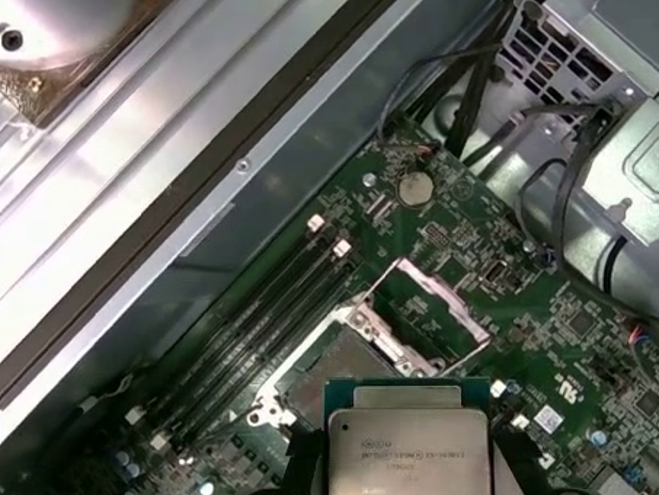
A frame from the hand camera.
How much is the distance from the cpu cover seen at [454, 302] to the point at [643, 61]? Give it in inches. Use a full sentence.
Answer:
Going straight from the cpu cover seen at [454, 302] to the point at [643, 61] covers 6.2 inches.
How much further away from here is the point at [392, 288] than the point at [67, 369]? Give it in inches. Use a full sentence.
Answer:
Seen from the camera, the point at [392, 288] lies further off than the point at [67, 369] by about 5.4 inches.
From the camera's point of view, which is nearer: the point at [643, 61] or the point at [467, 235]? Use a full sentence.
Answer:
In the depth comparison of the point at [643, 61] and the point at [467, 235], the closer one is the point at [643, 61].
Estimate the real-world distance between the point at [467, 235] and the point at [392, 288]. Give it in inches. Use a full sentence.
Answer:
As the crow flies, the point at [467, 235] to the point at [392, 288] is 2.1 inches.
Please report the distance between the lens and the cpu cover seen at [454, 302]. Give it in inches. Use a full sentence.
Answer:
The cpu cover seen at [454, 302] appears at a camera distance of 12.9 inches.
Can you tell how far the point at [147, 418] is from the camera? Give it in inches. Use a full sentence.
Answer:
From where the picture was taken, the point at [147, 418] is about 13.1 inches away.
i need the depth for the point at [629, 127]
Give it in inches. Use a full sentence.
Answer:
In camera coordinates, the point at [629, 127] has a depth of 9.7 inches.
